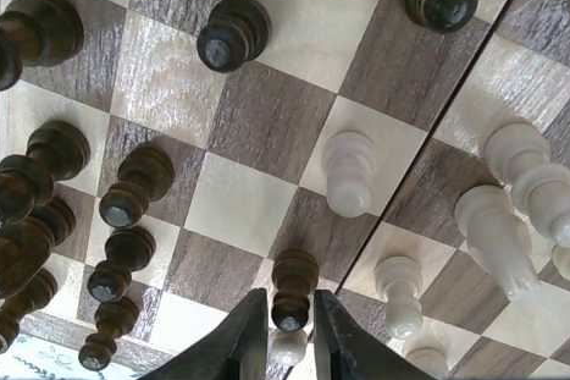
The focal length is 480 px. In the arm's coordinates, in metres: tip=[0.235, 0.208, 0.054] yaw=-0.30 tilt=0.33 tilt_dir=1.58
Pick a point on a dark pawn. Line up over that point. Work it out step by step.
Dark pawn: pixel (234, 34)
Going straight down, the gripper lands at: (287, 303)
Gap right in the image ≈ -0.008 m
Gap up in the image ≈ 0.079 m
Image right, in the arm's axes = (cos(yaw), sin(yaw)) = (cos(-0.30), sin(-0.30)) = (0.955, -0.296)
Image up, in the arm's axes = (-sin(yaw), cos(yaw)) = (0.296, 0.955)
Move = gap right × image right + gap up × image up = -0.008 × (0.955, -0.296) + 0.079 × (0.296, 0.955) = (0.016, 0.078) m
Target = tip + move = (0.235, 0.208) + (0.016, 0.078) = (0.251, 0.286) m
Length of the move = √(0.016² + 0.078²) = 0.080 m
Lined up already (within 0.02 m)? 0.080 ≥ 0.02, so no
